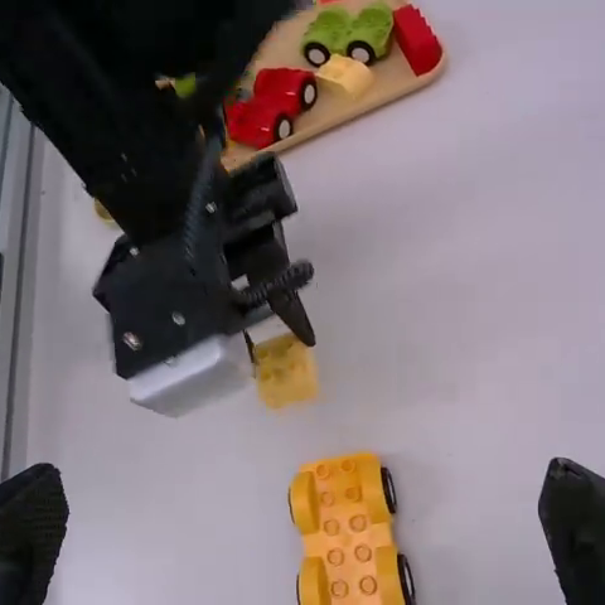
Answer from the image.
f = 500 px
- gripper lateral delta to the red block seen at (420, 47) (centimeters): 10.6 to the right
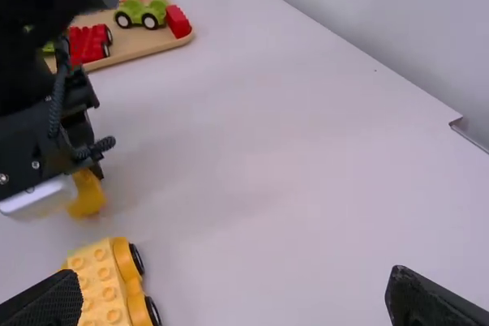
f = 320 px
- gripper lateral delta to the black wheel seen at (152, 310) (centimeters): 5.5 to the left
